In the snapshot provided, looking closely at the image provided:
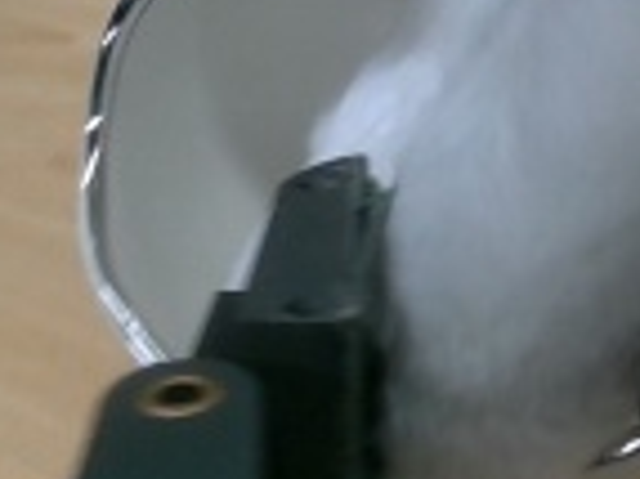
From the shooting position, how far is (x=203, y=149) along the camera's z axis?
0.189 m

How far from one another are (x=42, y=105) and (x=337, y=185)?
0.277 metres

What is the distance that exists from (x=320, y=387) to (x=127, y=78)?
0.363 ft

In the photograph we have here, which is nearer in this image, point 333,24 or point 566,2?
point 566,2

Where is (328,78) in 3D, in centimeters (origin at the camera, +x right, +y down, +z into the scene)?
(0.2, -3.2, 19.1)

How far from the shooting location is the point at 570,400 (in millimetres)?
88

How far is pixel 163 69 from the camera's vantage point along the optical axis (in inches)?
7.03

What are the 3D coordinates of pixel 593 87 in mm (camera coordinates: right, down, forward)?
(22, -12, 75)

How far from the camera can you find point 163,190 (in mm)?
181

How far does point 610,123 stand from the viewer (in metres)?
0.074

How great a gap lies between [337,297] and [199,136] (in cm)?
11.4

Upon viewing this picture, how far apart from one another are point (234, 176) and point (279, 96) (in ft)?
0.060

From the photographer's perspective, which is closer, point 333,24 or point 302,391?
point 302,391

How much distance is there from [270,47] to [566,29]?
11.7 centimetres

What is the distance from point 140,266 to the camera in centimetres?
17.1

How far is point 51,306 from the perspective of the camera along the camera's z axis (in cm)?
29.3

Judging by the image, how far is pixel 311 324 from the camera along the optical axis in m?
0.077

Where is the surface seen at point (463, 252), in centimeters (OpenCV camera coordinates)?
(1.3, 0.1, 8.6)

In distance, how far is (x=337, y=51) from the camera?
0.188 metres
